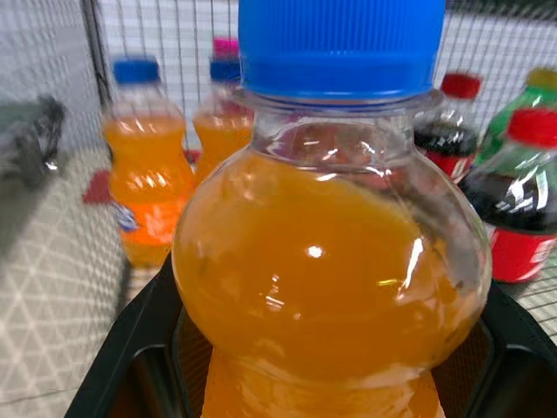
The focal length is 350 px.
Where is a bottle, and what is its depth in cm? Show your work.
Pixel: (144, 126)
Opposite edges: (112, 165), (183, 157)
Size in pixels = √((183 - 112)² + (165 - 157)²) = 71 px
Actual size ≈ 5.3 cm
Depth = focal length × actual size / size in pixels = 350 × 5.3 / 71 = 26.1 cm
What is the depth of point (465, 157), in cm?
29.9
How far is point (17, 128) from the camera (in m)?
0.39
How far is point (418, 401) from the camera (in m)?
0.07
